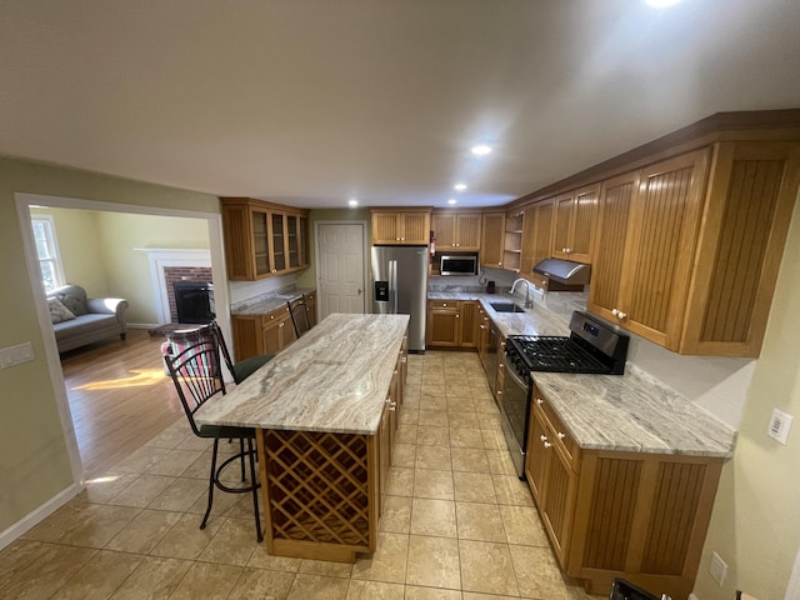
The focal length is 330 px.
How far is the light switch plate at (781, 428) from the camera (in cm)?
127.9
